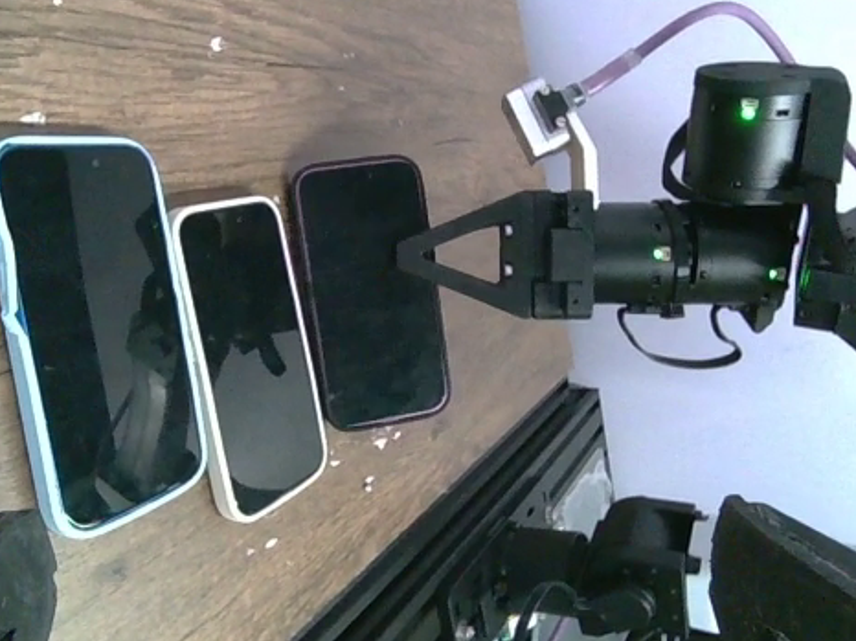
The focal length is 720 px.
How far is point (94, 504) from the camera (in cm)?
27.2
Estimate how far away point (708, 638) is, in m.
0.47
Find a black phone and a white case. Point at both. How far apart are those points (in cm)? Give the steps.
Black phone: at (375, 316), depth ≈ 42.5 cm
White case: at (41, 454), depth ≈ 25.8 cm
Difference across the image ≈ 12.8 cm
Depth difference = 42.5 − 25.8 = 16.7 cm
Total distance = √(difference across the image² + depth difference²) = √(12.8² + 16.7²) = 21.0 cm
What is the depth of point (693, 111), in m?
0.36
